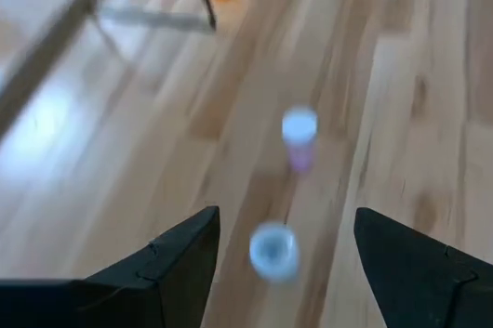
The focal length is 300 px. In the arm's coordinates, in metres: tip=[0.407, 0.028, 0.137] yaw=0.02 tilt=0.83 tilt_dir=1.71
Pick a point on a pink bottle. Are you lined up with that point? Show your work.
Pink bottle: at (299, 139)
Spot straight below the gripper: (304, 277)
Gap right in the image ≈ 0.003 m
Gap up in the image ≈ 0.088 m
Image right, in the arm's axes = (cos(yaw), sin(yaw)) = (cos(0.02), sin(0.02)) = (1.000, 0.020)
Image up, in the arm's axes = (-sin(yaw), cos(yaw)) = (-0.020, 1.000)
Move = gap right × image right + gap up × image up = 0.003 × (1.000, 0.020) + 0.088 × (-0.020, 1.000) = (0.001, 0.088) m
Goal = tip + move = (0.407, 0.028) + (0.001, 0.088) = (0.408, 0.116) m
Length of the move = √(0.001² + 0.088²) = 0.088 m
Lined up (within 0.02 m)? 0.088 ≥ 0.02, so no
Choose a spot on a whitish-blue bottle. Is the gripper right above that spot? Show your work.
Whitish-blue bottle: at (273, 251)
Spot straight below the gripper: (304, 277)
Gap right in the image ≈ -0.018 m
Gap up in the image ≈ 0.008 m
Image right, in the arm's axes = (cos(yaw), sin(yaw)) = (cos(0.02), sin(0.02)) = (1.000, 0.020)
Image up, in the arm's axes = (-sin(yaw), cos(yaw)) = (-0.020, 1.000)
Move = gap right × image right + gap up × image up = -0.018 × (1.000, 0.020) + 0.008 × (-0.020, 1.000) = (-0.018, 0.008) m
Goal = tip + move = (0.407, 0.028) + (-0.018, 0.008) = (0.389, 0.036) m
Length of the move = √((-0.018)² + 0.008²) = 0.01970 m
Lined up (within 0.02 m)? 0.01970 < 0.02, so yes
